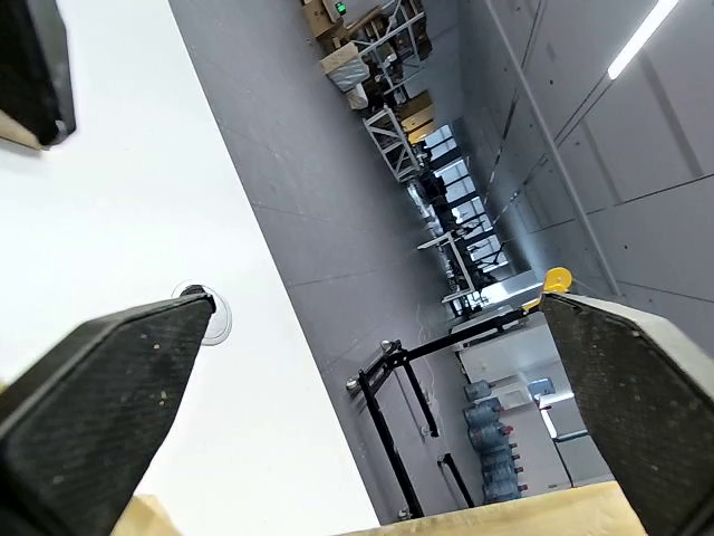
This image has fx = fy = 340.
Out of the spot at pixel 94,104 and the spot at pixel 605,374, closest to the camera is the spot at pixel 605,374.
In camera coordinates, the spot at pixel 126,453 has a depth of 6.4 cm.
The distance from the camera to the spot at pixel 121,365 is 6.2 cm.
Relative to the camera, the spot at pixel 243,223 is deeper than the spot at pixel 579,321 by 27.3 cm.
Straight-line distance, the spot at pixel 605,374 to the spot at pixel 65,45: 13.8 cm.
